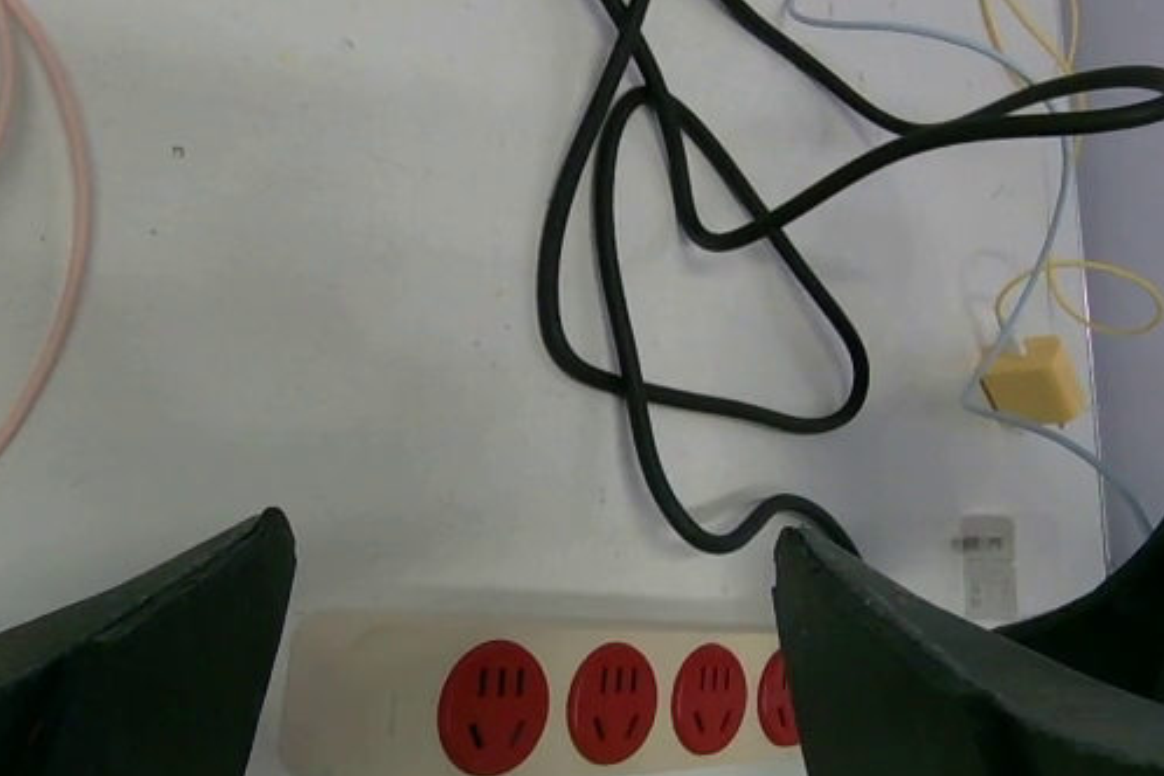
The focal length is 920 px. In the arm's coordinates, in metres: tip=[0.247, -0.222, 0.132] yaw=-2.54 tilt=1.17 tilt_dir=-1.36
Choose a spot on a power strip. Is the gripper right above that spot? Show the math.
Power strip: at (407, 707)
Where the gripper would land: (235, 545)
Gap right in the image: about 0.037 m
Gap up in the image: about -0.041 m
Image right, in the arm's axes = (cos(yaw), sin(yaw)) = (cos(-2.54), sin(-2.54)) = (-0.824, -0.566)
Image up, in the arm's axes = (-sin(yaw), cos(yaw)) = (0.566, -0.824)
Move = gap right * image right + gap up * image up = 0.037 * (-0.824, -0.566) + (-0.041) * (0.566, -0.824) = (-0.054, 0.013) m
New position = tip + move = (0.247, -0.222) + (-0.054, 0.013) = (0.193, -0.209) m
Length of the move = sqrt((-0.054)^2 + 0.013^2) = 0.056 m
Lined up (within 0.02 m)? 0.056 >= 0.02, so no
